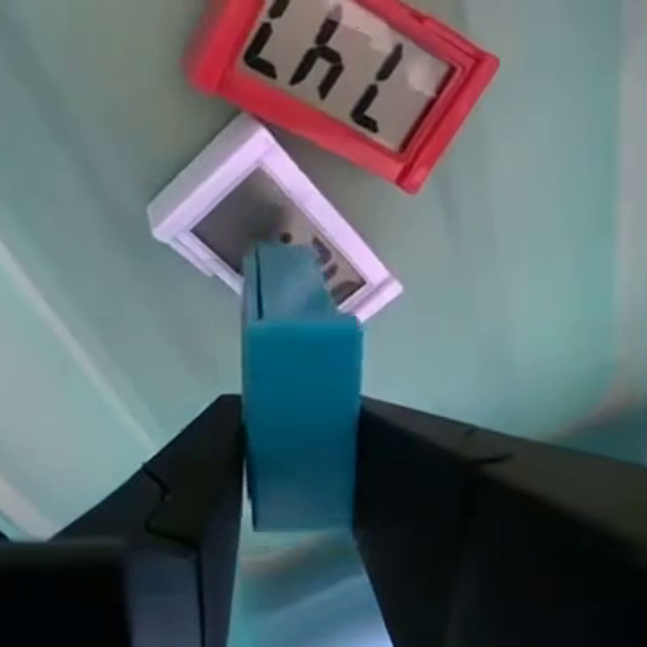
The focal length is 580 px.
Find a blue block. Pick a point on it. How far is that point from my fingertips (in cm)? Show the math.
Where the fingertips would meet: pixel (294, 421), depth ~ 10.9 cm
Blue block: pixel (302, 342), depth ~ 8.0 cm
Forward = object depth - fingertip depth = 8.0 - 10.9 = -2.9 cm
Right of the fingertips ~ -0.2 cm
Down from the fingertips ~ -1.6 cm
Distance = sqrt(forward**2 + right**2 + down**2) = sqrt((-2.9)**2 + (-0.2)**2 + (-1.6)**2) = 3.3 cm
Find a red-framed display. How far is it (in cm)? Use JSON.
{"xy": [351, 70], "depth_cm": 12.6}
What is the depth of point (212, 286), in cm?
16.6
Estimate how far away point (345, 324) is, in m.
0.080
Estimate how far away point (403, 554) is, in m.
0.073
